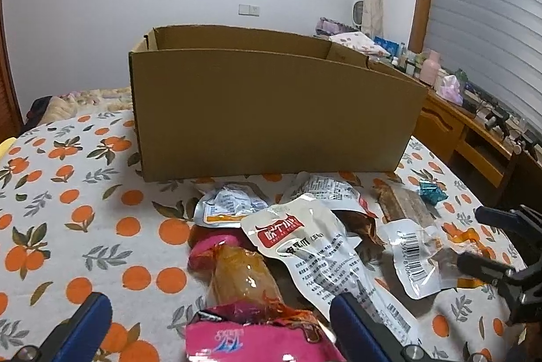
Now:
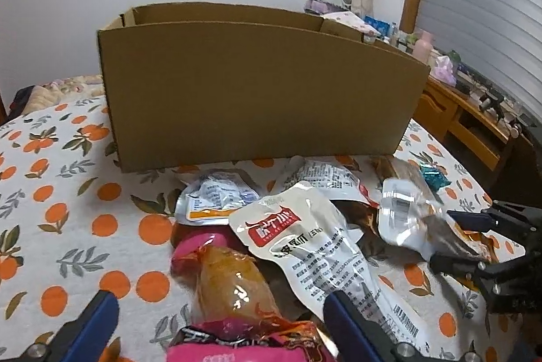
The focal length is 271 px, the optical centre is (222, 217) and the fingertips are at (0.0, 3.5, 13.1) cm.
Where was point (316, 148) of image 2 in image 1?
[320, 165]
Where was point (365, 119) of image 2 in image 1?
[366, 139]
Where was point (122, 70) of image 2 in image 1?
[150, 89]
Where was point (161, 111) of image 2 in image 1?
[183, 128]
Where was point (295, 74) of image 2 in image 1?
[301, 98]
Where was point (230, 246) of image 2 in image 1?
[242, 245]
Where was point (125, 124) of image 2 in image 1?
[150, 138]
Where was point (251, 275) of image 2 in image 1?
[259, 268]
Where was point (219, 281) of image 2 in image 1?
[232, 271]
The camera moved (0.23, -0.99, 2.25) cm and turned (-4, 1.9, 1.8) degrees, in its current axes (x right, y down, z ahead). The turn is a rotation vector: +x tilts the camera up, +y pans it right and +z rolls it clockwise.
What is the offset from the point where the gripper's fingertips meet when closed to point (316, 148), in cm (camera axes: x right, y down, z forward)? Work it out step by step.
Match in image 1: (320, 165)
Lens distortion: small
With the camera's turn undone = (320, 165) rotated by (4, -1.9, -1.8) degrees = (309, 143)
Shift in x = 309 - 316 = -7 px, too small to triangulate
Estimated depth ~ 24.1 cm
Right of the camera ~ 8.9 cm
Down from the camera ~ -6.7 cm
Offset = (right, down, depth) - fingertips = (8.9, -6.7, 24.1) - (0.0, 3.5, 13.1) = (8.9, -10.2, 11.0) cm
Would the fingertips close on that exact spot? no
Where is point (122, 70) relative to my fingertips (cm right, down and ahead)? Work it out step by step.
Match in image 1: (150, 89)
Lens distortion: too large to triangulate
Estimated depth ~ 14.8 cm
Right of the camera ~ -6.5 cm
Down from the camera ~ -9.6 cm
Offset = (right, down, depth) - fingertips = (-6.5, -9.6, 14.8) - (0.0, 3.5, 13.1) = (-6.5, -13.1, 1.7) cm
Would the fingertips close on that exact spot? no
